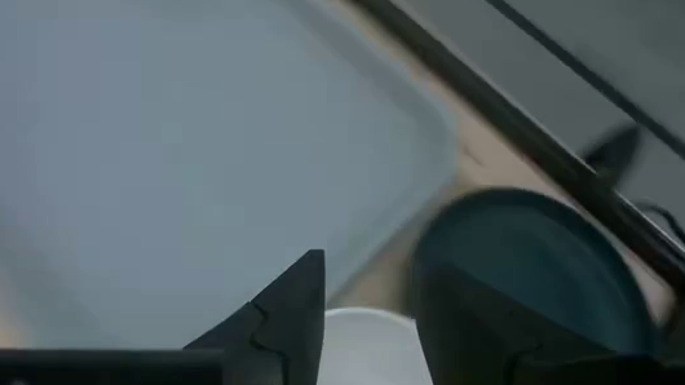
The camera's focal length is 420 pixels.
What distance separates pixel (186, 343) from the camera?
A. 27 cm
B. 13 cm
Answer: A.
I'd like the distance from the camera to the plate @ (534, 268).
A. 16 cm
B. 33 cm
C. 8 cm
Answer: B.
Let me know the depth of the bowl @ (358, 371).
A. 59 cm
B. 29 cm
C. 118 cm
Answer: B.
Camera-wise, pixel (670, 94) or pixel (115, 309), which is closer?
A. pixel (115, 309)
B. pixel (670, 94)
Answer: A.
